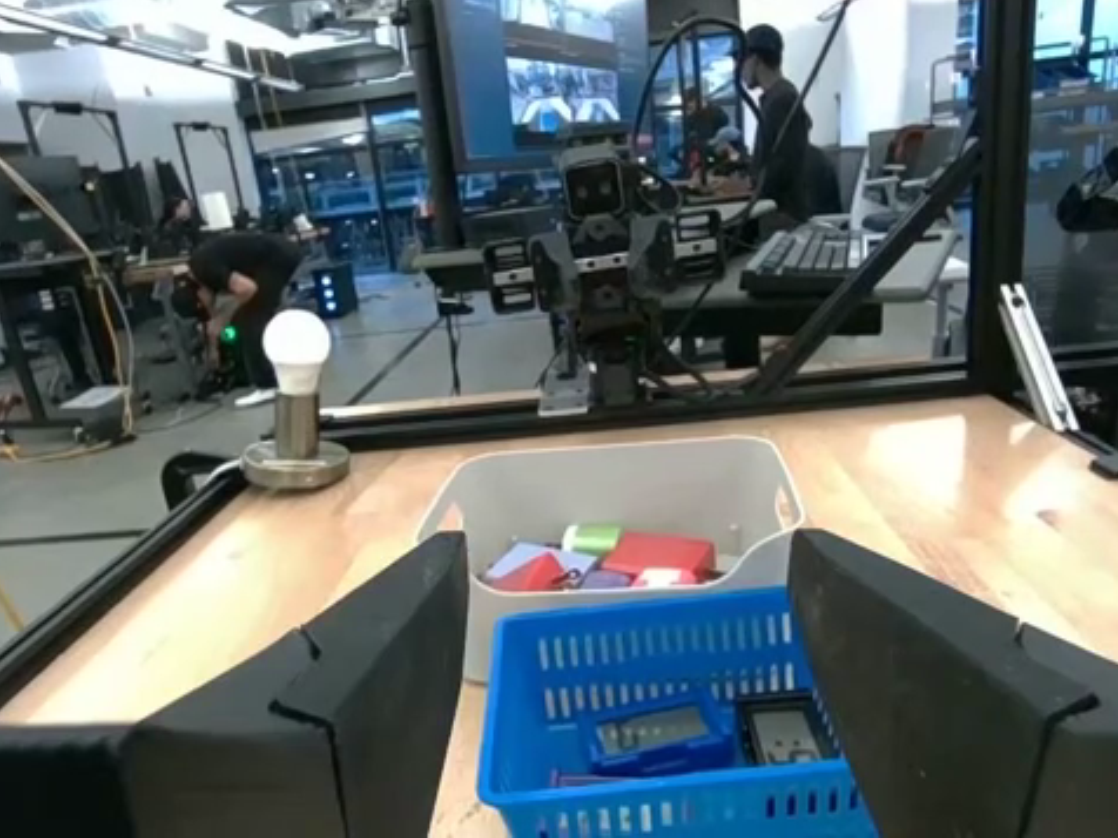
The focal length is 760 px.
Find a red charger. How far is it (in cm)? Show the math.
Location: (647, 548)
Edges: (612, 552), (713, 561)
Size in the image = sqrt((713 - 612)^2 + (561 - 552)^2) = 101 px
Physical size ≈ 5.8 cm
Depth = focal length * physical size / size in the image = 760 * 5.8 / 101 = 43.6 cm
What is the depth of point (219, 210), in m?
4.77
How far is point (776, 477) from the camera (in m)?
0.45
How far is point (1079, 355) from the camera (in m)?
0.75
